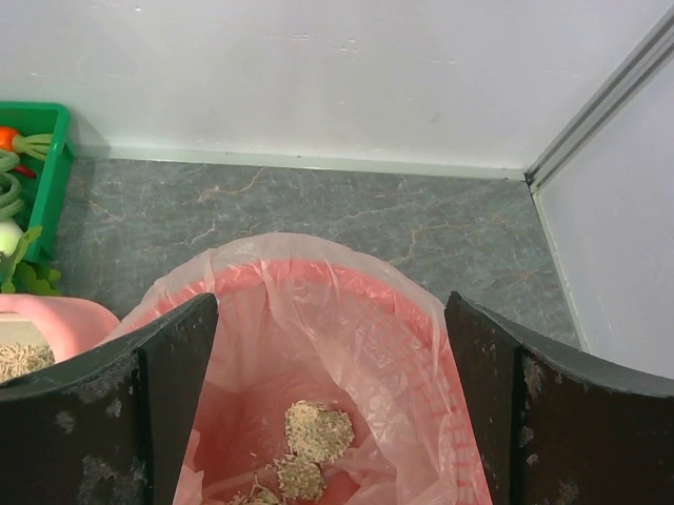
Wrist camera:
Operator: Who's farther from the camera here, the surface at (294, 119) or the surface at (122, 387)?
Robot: The surface at (294, 119).
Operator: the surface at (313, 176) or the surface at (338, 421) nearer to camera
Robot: The surface at (338, 421).
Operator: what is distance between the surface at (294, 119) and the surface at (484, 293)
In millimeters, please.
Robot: 353 millimeters.
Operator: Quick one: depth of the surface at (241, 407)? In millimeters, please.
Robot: 419 millimeters.
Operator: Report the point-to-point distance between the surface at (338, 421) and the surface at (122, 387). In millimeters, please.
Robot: 382 millimeters.
